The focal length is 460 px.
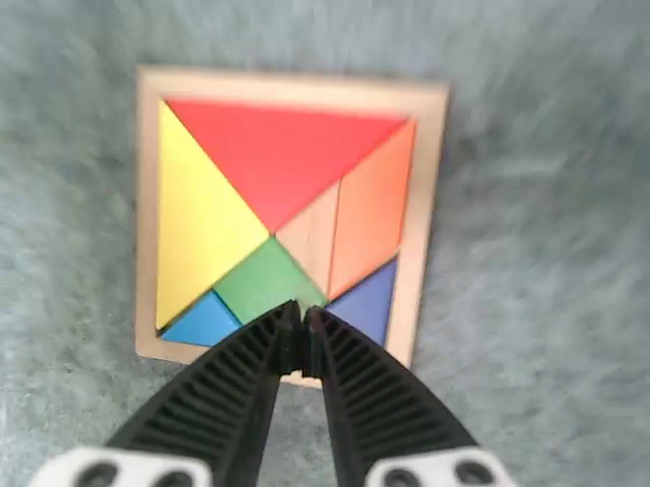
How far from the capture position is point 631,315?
173 mm

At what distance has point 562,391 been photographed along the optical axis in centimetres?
18.3

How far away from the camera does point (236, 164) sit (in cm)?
19.5

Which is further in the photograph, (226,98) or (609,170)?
(226,98)

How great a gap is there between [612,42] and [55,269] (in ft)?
0.846

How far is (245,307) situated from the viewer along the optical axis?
206 mm

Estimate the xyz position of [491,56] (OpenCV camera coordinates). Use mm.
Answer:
(61, -65, 167)

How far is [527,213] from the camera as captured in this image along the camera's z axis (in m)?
0.174

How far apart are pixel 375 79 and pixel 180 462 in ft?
0.485

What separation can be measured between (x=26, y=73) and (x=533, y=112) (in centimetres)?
22.8

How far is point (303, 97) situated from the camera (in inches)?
7.26

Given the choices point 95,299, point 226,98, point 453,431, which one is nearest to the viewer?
point 453,431

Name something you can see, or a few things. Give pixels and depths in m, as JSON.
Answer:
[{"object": "tray", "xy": [296, 79], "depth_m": 0.186}, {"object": "pale triangle", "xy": [312, 238], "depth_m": 0.193}]

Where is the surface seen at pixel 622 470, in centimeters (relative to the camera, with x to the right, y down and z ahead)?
(12.0, 9.3, 18.3)

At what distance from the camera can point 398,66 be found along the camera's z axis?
0.572ft

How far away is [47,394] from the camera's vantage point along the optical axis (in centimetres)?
24.3

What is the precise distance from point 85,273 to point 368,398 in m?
0.184

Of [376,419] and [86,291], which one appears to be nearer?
[376,419]
